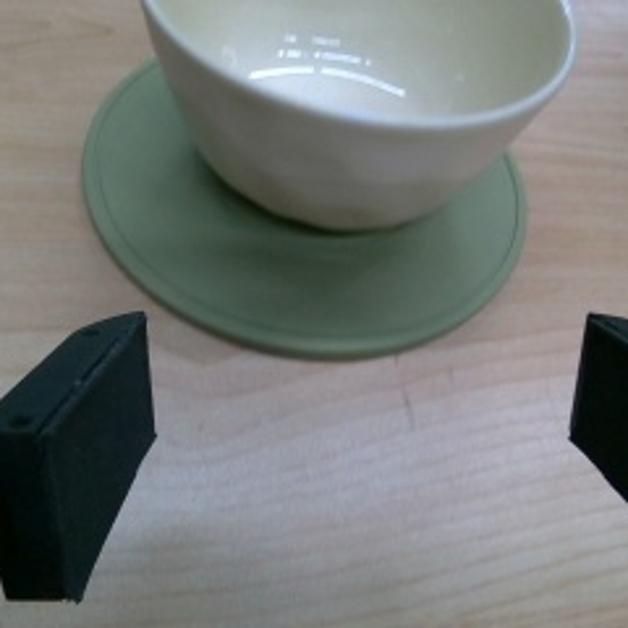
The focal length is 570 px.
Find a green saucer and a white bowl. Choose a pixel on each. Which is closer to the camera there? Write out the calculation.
Green saucer: at (307, 294), depth ≈ 17.4 cm
White bowl: at (409, 79), depth ≈ 21.2 cm
Depths: 17.4 < 21.2
Answer: green saucer
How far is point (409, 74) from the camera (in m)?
0.212
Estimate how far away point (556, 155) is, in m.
0.235
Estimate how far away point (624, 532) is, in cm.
15.2
